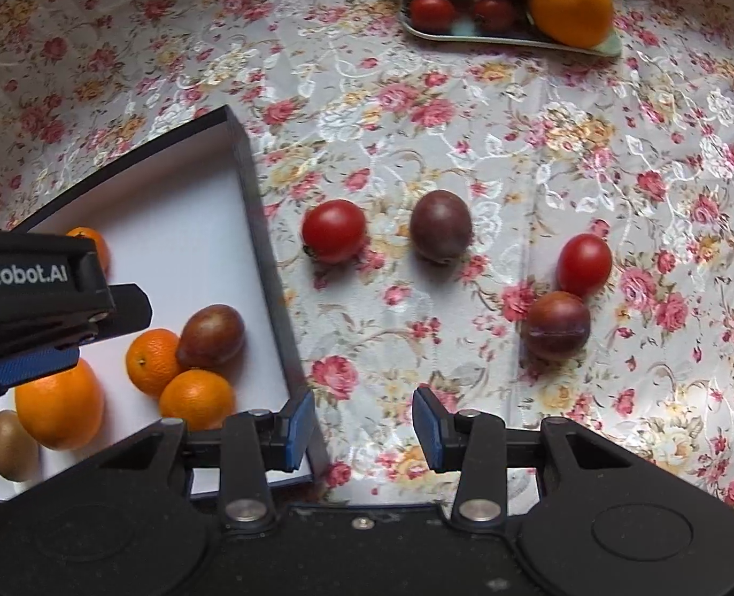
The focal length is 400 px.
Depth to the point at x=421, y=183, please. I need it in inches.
~9.0 inches

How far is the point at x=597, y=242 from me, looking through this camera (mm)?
~182 millimetres

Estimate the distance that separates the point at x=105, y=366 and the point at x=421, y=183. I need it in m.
~0.238 metres

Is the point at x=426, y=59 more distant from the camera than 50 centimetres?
no

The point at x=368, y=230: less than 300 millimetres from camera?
yes

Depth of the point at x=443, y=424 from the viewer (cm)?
~9.7 centimetres

